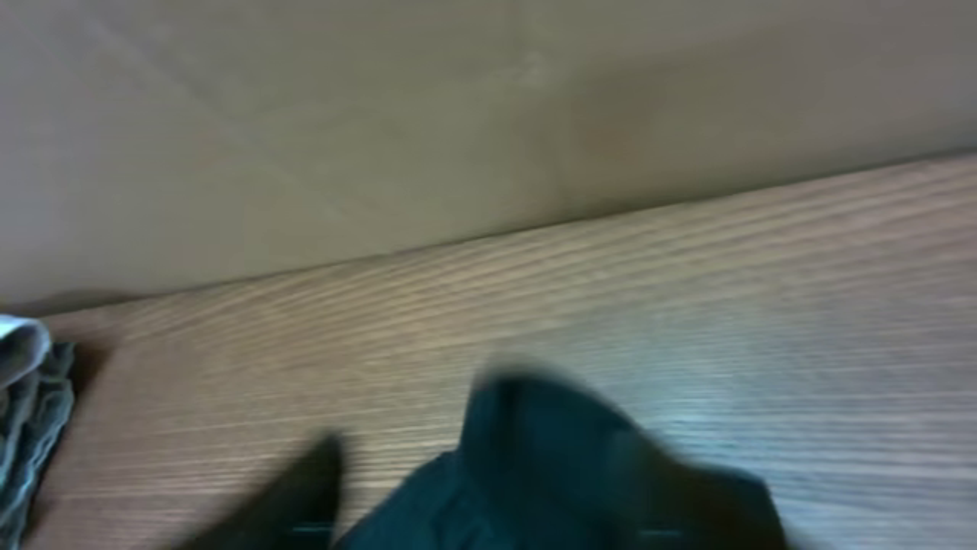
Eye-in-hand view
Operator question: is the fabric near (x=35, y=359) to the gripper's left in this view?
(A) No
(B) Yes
(B)
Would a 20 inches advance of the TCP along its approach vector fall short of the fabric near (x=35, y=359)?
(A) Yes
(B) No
(B)
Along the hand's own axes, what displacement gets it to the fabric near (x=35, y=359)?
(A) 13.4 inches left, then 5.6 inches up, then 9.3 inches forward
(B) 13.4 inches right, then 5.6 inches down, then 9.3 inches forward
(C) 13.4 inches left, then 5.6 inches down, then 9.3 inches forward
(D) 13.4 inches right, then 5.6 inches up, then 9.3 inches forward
(C)
